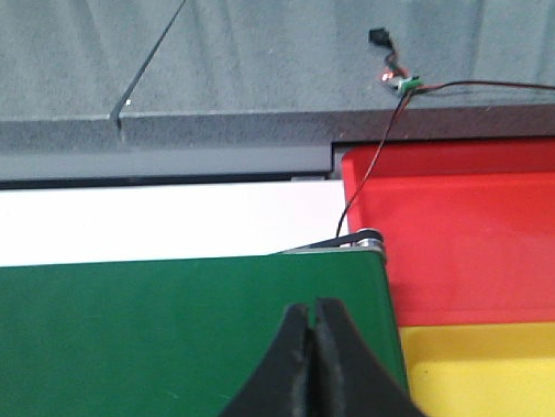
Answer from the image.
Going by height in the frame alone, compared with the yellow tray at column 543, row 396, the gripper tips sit higher.
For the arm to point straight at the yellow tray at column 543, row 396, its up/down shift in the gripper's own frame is 19.9 centimeters down.
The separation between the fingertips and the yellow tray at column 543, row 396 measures 33.7 centimeters.
